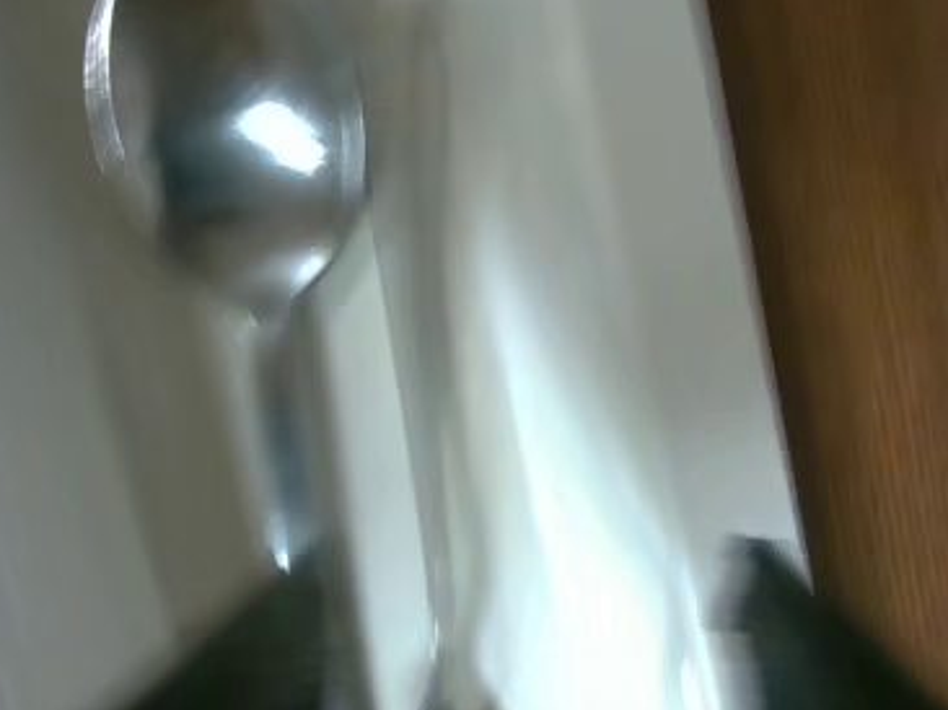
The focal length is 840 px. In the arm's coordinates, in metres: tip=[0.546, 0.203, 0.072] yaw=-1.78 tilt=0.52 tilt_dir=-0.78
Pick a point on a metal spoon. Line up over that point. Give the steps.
Metal spoon: pixel (218, 76)
Spot straight below the gripper: (421, 446)
Error right in the picture ≈ -0.037 m
Error up in the picture ≈ 0.066 m
Picture right, in the arm's axes = (cos(yaw), sin(yaw)) = (cos(-1.78), sin(-1.78)) = (-0.208, -0.978)
Picture up, in the arm's axes = (-sin(yaw), cos(yaw)) = (0.978, -0.208)
Move = error right × picture right + error up × picture up = -0.037 × (-0.208, -0.978) + 0.066 × (0.978, -0.208) = (0.072, 0.022) m
New position = tip + move = (0.546, 0.203) + (0.072, 0.022) = (0.618, 0.225) m
Length of the move = √(0.072² + 0.022²) = 0.075 m
Lined up already (within 0.02 m)? 0.075 ≥ 0.02, so no
